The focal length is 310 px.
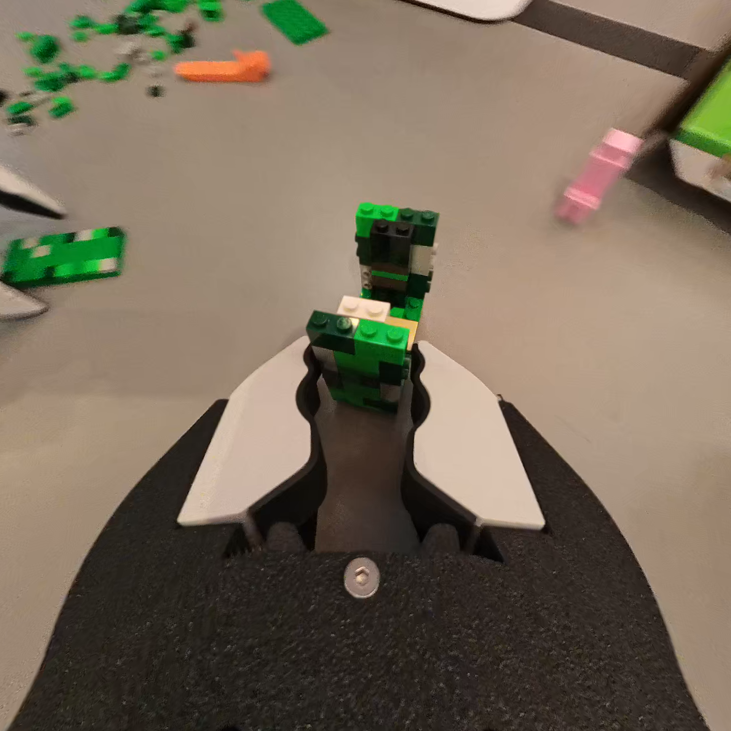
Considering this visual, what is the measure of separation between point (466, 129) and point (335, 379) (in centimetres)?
21.6

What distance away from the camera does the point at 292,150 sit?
0.216 meters

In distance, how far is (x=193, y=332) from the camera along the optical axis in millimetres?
169

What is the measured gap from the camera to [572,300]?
17.1 cm

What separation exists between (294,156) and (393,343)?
194 mm

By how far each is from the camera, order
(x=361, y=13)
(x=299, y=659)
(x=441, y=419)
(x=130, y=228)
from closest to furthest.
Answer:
(x=299, y=659) < (x=441, y=419) < (x=130, y=228) < (x=361, y=13)

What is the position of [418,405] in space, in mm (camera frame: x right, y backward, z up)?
(18, -102, -13)

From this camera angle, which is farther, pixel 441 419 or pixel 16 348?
pixel 16 348

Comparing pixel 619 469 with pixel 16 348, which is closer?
pixel 619 469

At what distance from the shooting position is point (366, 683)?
39 mm

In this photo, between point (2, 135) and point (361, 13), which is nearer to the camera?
point (2, 135)

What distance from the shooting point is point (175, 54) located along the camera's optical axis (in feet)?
0.844

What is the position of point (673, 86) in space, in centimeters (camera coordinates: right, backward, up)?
(23.1, -23.0, 21.0)

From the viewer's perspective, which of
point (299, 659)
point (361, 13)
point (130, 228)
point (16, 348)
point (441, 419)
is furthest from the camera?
point (361, 13)

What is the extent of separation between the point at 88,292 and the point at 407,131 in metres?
0.233

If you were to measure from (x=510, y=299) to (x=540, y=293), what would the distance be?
0.018 meters

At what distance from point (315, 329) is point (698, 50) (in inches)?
15.69

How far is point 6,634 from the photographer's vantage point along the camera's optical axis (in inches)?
4.86

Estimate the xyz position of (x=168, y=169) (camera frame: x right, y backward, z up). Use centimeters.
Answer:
(-13.6, -21.2, 13.5)

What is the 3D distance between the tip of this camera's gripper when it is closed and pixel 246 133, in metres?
0.198

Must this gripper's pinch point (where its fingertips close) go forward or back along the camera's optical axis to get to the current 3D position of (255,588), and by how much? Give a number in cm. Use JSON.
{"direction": "back", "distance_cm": 9.5}

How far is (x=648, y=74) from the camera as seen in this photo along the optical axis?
9.30 inches

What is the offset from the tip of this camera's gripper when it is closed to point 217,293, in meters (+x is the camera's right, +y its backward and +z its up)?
(-0.086, -0.034, 0.032)

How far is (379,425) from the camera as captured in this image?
5.90 inches

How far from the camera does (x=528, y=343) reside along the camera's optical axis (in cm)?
16.3

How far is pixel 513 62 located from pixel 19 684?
461mm

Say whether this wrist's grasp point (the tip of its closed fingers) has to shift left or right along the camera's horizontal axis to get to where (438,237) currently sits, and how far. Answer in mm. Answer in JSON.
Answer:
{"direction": "right", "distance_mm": 44}
